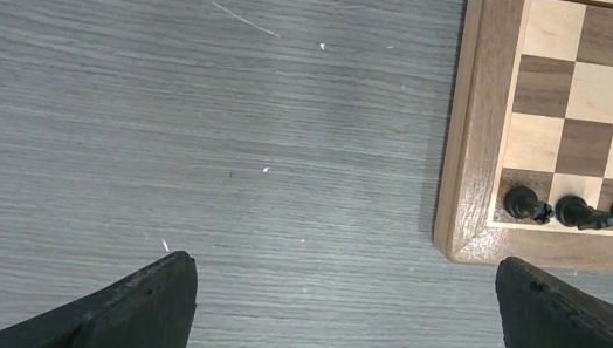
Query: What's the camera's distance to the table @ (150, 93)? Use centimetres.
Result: 27.2
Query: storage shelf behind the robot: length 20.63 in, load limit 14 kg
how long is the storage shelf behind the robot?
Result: The storage shelf behind the robot is 20.63 in long.
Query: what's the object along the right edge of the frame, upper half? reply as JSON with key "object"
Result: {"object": "wooden chessboard"}
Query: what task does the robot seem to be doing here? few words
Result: Likely moving chess pieces
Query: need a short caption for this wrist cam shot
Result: Gripper over a table beside a chessboard
